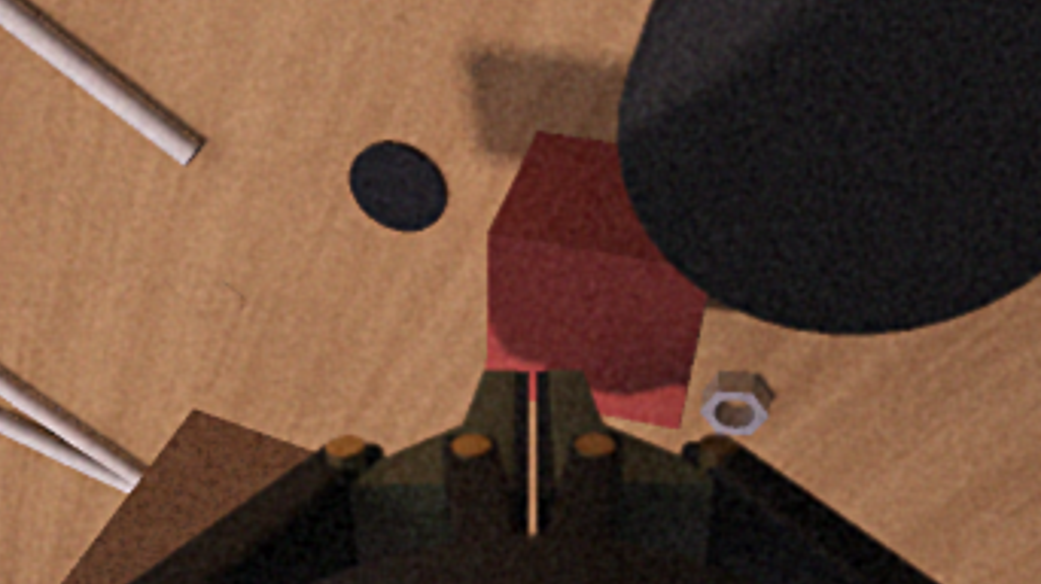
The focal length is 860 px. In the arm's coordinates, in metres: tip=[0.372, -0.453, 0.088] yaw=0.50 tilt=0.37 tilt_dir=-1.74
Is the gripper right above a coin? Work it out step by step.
Coin: at (397, 187)
Where the gripper would land: (558, 347)
Error right in the image ≈ -0.041 m
Error up in the image ≈ 0.006 m
Image right, in the arm's axes = (cos(yaw), sin(yaw)) = (cos(0.50), sin(0.50)) = (0.878, 0.479)
Image up, in the arm's axes = (-sin(yaw), cos(yaw)) = (-0.479, 0.878)
Move = error right * image right + error up * image up = -0.041 * (0.878, 0.479) + 0.006 * (-0.479, 0.878) = (-0.039, -0.014) m
Target = tip + move = (0.372, -0.453) + (-0.039, -0.014) = (0.333, -0.467) m
Length of the move = sqrt((-0.039)^2 + (-0.014)^2) = 0.041 m
Lined up (within 0.02 m)? 0.041 >= 0.02, so no
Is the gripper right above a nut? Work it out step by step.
Nut: at (735, 415)
Where the gripper would land: (558, 347)
Error right in the image ≈ 0.034 m
Error up in the image ≈ -0.042 m
Image right, in the arm's axes = (cos(yaw), sin(yaw)) = (cos(0.50), sin(0.50)) = (0.878, 0.479)
Image up, in the arm's axes = (-sin(yaw), cos(yaw)) = (-0.479, 0.878)
Move = error right * image right + error up * image up = 0.034 * (0.878, 0.479) + (-0.042) * (-0.479, 0.878) = (0.050, -0.021) m
Target = tip + move = (0.372, -0.453) + (0.050, -0.021) = (0.422, -0.474) m
Length of the move = sqrt(0.050^2 + (-0.021)^2) = 0.054 m
Lined up (within 0.02 m)? 0.054 >= 0.02, so no
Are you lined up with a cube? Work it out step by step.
Cube: at (588, 284)
Where the gripper would land: (558, 347)
Error right in the image ≈ 0.005 m
Error up in the image ≈ 0.015 m
Image right, in the arm's axes = (cos(yaw), sin(yaw)) = (cos(0.50), sin(0.50)) = (0.878, 0.479)
Image up, in the arm's axes = (-sin(yaw), cos(yaw)) = (-0.479, 0.878)
Move = error right * image right + error up * image up = 0.005 * (0.878, 0.479) + 0.015 * (-0.479, 0.878) = (-0.003, 0.016) m
Target = tip + move = (0.372, -0.453) + (-0.003, 0.016) = (0.369, -0.437) m
Length of the move = sqrt((-0.003)^2 + 0.016^2) = 0.016 m
Lined up (within 0.02 m)? 0.016 < 0.02, so yes
